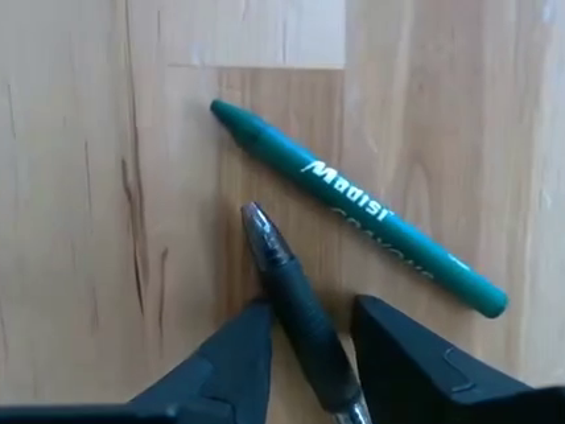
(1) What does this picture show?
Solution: A dark pen between two black gripper fingers, with a green crayon lying nearby on a light wooden surface.
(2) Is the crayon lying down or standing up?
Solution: The crayon is lying down on the surface.
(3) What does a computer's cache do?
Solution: A cache keeps frequently used data close at hand so it can be accessed faster.
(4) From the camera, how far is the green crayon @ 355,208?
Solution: 91 mm
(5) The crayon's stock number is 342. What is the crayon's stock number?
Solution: Stock number 342
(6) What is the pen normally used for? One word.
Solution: Writing
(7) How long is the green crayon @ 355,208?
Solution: 78 mm
